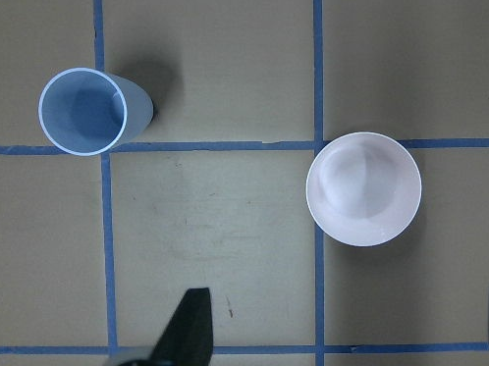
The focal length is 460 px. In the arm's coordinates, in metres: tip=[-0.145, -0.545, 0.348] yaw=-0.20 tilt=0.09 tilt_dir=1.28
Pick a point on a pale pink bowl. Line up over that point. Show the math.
Pale pink bowl: at (364, 187)
Going straight down, the gripper lands at: (323, 175)
Gap right in the picture ≈ 0.045 m
Gap up in the picture ≈ -0.015 m
Picture right, in the arm's axes = (cos(yaw), sin(yaw)) = (cos(-0.20), sin(-0.20)) = (0.980, -0.199)
Picture up, in the arm's axes = (-sin(yaw), cos(yaw)) = (0.199, 0.980)
Move = gap right * picture right + gap up * picture up = 0.045 * (0.980, -0.199) + (-0.015) * (0.199, 0.980) = (0.041, -0.024) m
New position = tip + move = (-0.145, -0.545) + (0.041, -0.024) = (-0.104, -0.569) m
Distance to move = sqrt(0.041^2 + (-0.024)^2) = 0.048 m
Lined up already (within 0.02 m)? 0.048 >= 0.02, so no
